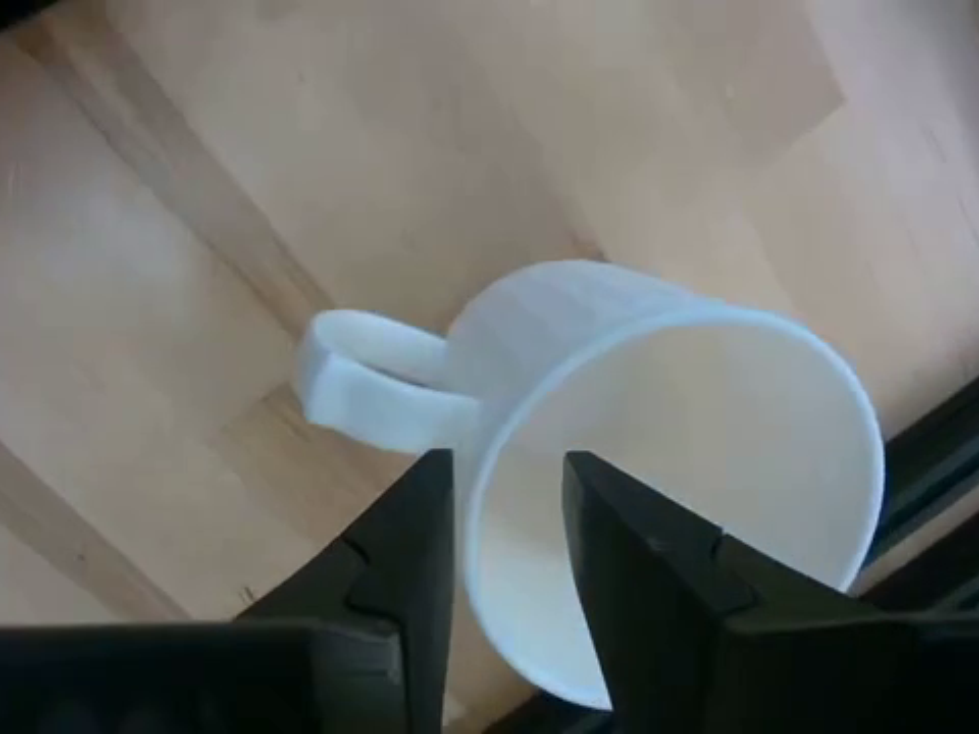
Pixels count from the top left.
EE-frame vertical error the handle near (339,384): Up 0.8 cm.
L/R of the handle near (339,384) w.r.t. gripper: Left.
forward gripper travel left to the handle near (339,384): 2.2 cm.
